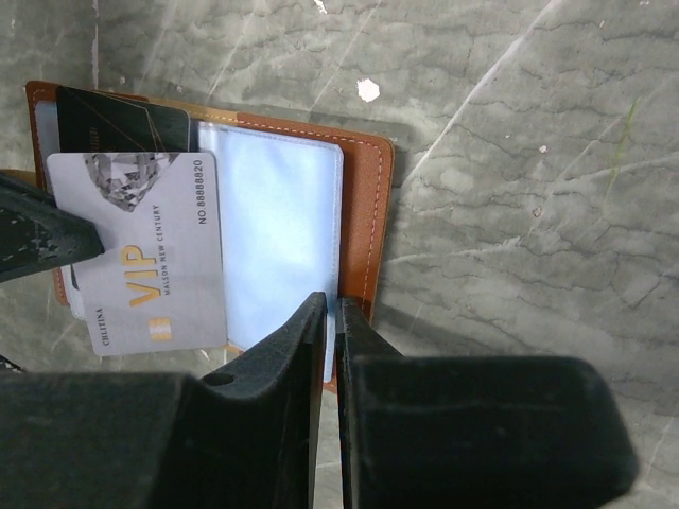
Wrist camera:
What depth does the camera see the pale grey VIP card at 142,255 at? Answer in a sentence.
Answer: Seen from the camera, the pale grey VIP card at 142,255 lies at a depth of 16.0 cm.
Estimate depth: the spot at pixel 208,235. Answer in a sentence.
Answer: The z-distance from the camera to the spot at pixel 208,235 is 16.5 cm.
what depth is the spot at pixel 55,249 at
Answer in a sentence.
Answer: From where the picture was taken, the spot at pixel 55,249 is about 14.4 cm away.
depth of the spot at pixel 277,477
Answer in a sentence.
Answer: The picture puts the spot at pixel 277,477 at a depth of 6.4 cm.
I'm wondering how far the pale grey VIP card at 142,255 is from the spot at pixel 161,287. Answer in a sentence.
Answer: The estimated distance from the pale grey VIP card at 142,255 to the spot at pixel 161,287 is 1.6 cm.
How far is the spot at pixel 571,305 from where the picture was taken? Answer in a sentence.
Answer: By my estimate, the spot at pixel 571,305 is 12.9 cm from the camera.
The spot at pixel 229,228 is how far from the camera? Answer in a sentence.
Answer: Along the camera's viewing axis, the spot at pixel 229,228 is 16.2 cm out.
